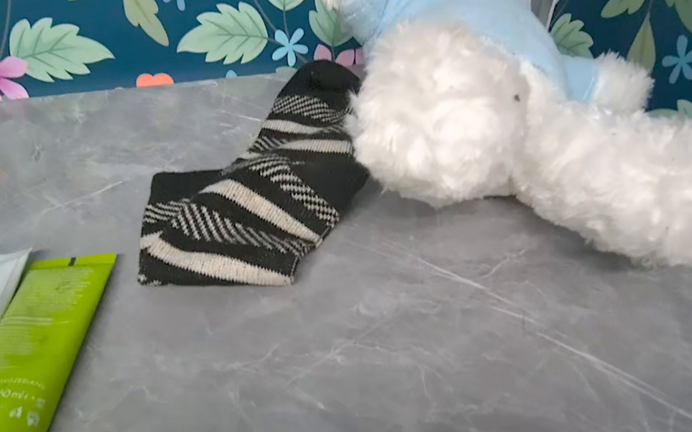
(1) So which is further, the black-and-white striped sock seen at <252, 211> or the white plush bear seen at <498, 119>?
Solution: the black-and-white striped sock
(2) Quick one: depth of the lime-green tube seen at <7, 395>?
Solution: 0.181 m
(3) please estimate depth for point <230, 205>
Solution: 0.270 m
(4) Work out how far point <476, 80> is from the camera's viewpoint.
Solution: 0.205 m
(5) Give the range difference of point <570, 282> relative to point <131, 332>.
Solution: 0.046 m
